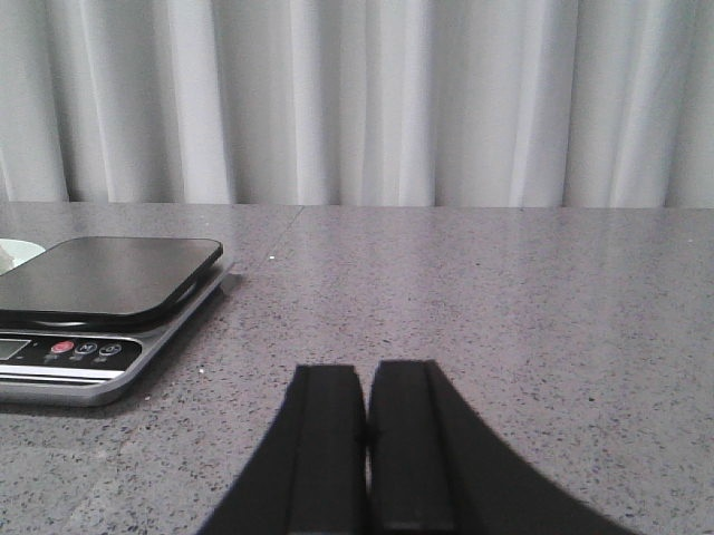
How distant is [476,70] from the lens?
0.686m

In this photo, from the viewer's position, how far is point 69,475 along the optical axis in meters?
0.263

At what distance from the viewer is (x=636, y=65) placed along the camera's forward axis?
0.655 meters

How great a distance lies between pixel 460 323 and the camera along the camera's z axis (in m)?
0.407

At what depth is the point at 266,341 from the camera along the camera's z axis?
15.00 inches

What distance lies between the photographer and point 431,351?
369 millimetres

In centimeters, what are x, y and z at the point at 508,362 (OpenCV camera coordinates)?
(10.0, 7.0, 35.6)

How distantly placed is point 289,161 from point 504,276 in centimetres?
36.6

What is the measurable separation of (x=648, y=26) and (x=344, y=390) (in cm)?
68.9

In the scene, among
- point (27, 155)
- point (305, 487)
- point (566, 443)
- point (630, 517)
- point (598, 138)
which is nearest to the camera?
point (305, 487)

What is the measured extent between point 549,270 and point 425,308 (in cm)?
14.7

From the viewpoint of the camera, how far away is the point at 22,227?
25.53 inches

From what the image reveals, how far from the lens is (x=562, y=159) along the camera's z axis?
709 mm

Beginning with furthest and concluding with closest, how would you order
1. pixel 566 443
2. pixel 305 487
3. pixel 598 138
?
pixel 598 138 → pixel 566 443 → pixel 305 487

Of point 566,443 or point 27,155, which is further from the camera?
point 27,155

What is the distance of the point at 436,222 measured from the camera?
65.9 centimetres

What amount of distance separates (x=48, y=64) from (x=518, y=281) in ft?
2.156

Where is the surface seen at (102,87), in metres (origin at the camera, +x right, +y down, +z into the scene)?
(-0.321, -0.213, 0.706)

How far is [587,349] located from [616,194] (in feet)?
1.345

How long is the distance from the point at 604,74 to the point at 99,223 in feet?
2.080

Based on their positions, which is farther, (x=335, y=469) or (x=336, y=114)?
(x=336, y=114)

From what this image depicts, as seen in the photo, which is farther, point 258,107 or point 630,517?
point 258,107

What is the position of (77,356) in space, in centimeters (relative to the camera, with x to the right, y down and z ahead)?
(-15.9, 5.8, 31.9)
